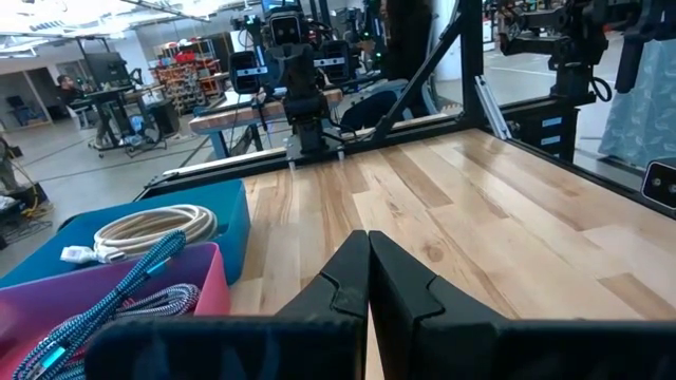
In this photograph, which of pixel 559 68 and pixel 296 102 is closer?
pixel 296 102

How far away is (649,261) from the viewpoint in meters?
0.32

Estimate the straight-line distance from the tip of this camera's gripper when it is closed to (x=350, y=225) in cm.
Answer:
36.8

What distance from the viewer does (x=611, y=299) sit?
0.939 feet

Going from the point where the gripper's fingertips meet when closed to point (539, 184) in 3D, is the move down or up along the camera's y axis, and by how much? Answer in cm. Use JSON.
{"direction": "up", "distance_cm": 3.2}

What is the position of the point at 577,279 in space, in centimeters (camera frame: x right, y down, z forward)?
(21.9, 8.0, 31.3)

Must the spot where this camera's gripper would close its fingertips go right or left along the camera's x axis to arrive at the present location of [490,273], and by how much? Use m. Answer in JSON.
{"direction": "right", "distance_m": 0.140}

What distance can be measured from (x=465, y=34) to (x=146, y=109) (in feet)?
15.65

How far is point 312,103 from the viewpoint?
2.277ft

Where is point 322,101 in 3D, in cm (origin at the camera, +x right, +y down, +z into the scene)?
(-3.7, -18.8, 70.3)

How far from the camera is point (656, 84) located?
7.211 ft

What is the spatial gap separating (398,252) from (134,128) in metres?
5.36

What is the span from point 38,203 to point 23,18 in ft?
7.66

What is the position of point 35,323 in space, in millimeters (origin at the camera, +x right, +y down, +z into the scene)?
(-328, 140, 364)

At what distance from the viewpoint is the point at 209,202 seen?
53.6cm

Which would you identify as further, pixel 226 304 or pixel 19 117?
pixel 19 117

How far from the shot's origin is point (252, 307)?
14.18 inches

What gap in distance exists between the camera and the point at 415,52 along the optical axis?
8.043 ft

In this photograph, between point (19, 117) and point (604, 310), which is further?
point (19, 117)

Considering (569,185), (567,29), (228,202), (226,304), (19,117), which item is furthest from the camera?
(19,117)

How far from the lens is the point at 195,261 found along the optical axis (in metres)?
0.36

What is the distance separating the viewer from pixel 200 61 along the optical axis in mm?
4630

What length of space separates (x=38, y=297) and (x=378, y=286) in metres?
0.43

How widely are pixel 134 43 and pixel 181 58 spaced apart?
57.3 centimetres

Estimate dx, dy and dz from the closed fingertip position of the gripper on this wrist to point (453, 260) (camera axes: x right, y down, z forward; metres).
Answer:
(0.112, 0.054, 0.260)

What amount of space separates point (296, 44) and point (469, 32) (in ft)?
1.30

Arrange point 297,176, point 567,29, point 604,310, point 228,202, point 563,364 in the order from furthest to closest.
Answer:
point 567,29
point 297,176
point 228,202
point 604,310
point 563,364
